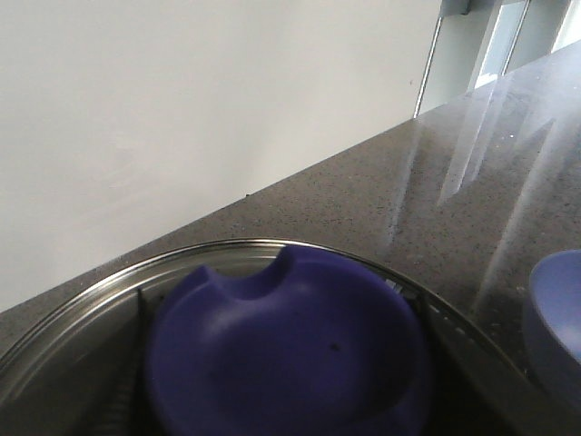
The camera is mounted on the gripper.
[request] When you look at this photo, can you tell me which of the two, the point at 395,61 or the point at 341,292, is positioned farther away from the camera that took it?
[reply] The point at 395,61.
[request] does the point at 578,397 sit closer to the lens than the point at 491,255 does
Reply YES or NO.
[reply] YES.
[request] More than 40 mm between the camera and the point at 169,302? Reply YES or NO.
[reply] YES.
